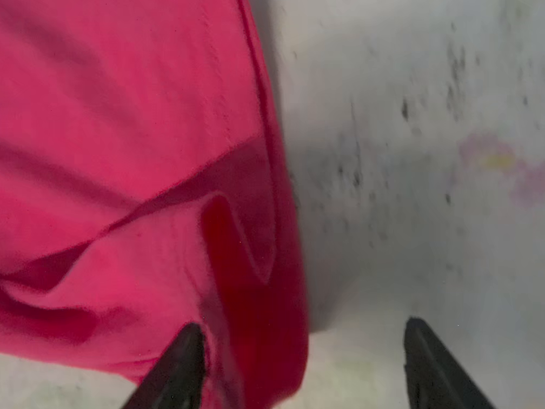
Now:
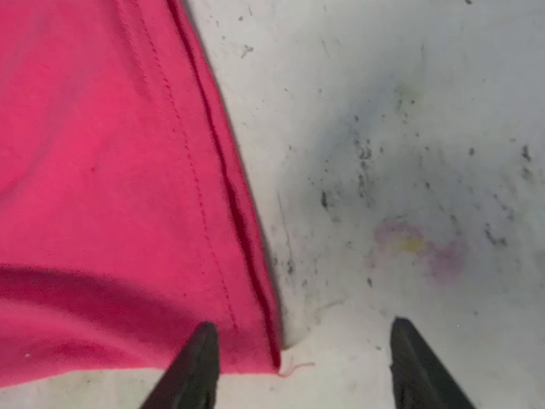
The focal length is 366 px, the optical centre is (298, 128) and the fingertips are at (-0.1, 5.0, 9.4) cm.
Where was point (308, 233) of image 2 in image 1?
[382, 144]
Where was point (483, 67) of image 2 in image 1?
out of view
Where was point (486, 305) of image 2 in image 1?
out of view
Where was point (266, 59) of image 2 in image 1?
out of view
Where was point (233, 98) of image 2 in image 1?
out of view
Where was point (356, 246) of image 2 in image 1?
[436, 160]
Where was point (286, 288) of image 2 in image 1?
[350, 201]
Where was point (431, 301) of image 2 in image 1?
[514, 221]
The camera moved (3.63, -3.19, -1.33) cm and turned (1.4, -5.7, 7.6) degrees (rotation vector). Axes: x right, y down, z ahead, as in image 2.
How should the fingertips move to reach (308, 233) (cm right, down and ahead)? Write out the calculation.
In image 1: (382, 144)
Lens distortion: small
Corrected for the turn = (382, 144) rotated by (-1.4, 5.7, -7.6) degrees = (423, 139)
Disparity in x = 423 - 308 = 115 px
Pixels from centre = 423 - 298 = 125 px
Depth = (focal length * move right - pixels from centre * move ahead) / disparity = (366 * 3.63 - 125 * (-1.33)) / 115 = (1328.58 - (-166.25)) / 115 = 1494.83 / 115 = 13.0 cm
Right of the camera: about 0.4 cm
Down from the camera: about 3.5 cm
From the fingertips = (right, down, depth) - fingertips = (0.4, 3.5, 13.0) - (-0.1, 5.0, 9.4) = (0.5, -1.5, 3.6) cm
Between the fingers? no
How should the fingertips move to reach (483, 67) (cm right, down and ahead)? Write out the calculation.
In image 1: out of view, so can't triangulate
Estimated depth: about 11.3 cm
Right of the camera = (x - centre x) * depth / focal length = (483 - 298) * 11.3 / 366 = 5.7 cm
Down from the camera = (y - centre y) * depth / focal length = (67 - 128) * 11.3 / 366 = -1.9 cm
From the fingertips = (right, down, depth) - fingertips = (5.7, -1.9, 11.3) - (-0.1, 5.0, 9.4) = (5.8, -6.9, 1.9) cm
Between the fingers? no
